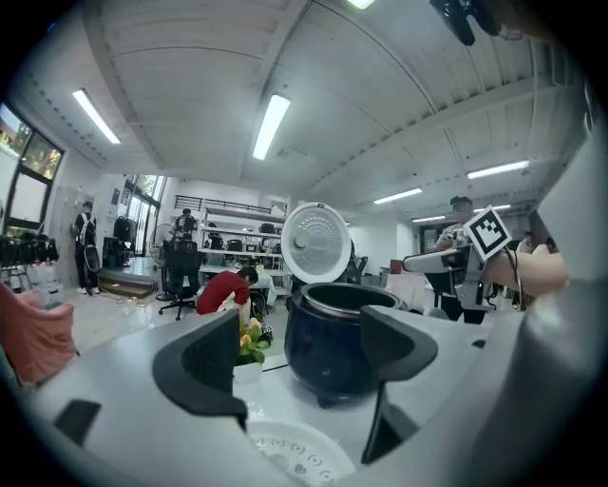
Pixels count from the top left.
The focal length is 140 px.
[request] For this image, determine the depth of pixel x=372, y=268.
(A) 4.86 m
(B) 9.14 m
(C) 2.59 m
[reply] (A) 4.86 m
[request] I need to know which is nearer the camera, pixel x=225, y=130 or pixel x=341, y=190.
(A) pixel x=341, y=190
(B) pixel x=225, y=130
[reply] (B) pixel x=225, y=130
[request] Work out how far pixel x=295, y=158 is from the camera's viewpoint.
(A) 1.41 m
(B) 4.71 m
(C) 2.57 m
[reply] (C) 2.57 m
[request] In this picture, how far from the camera is pixel x=387, y=167?
(A) 2.53 m
(B) 5.53 m
(C) 1.16 m
[reply] (A) 2.53 m
[request] From this vantage point, how far off is pixel x=175, y=269?
(A) 0.74 m
(B) 1.56 m
[reply] (B) 1.56 m
[request] Quick one: depth of pixel x=178, y=160?
(A) 3.79 m
(B) 11.15 m
(C) 2.21 m
(D) 6.50 m
[reply] (C) 2.21 m
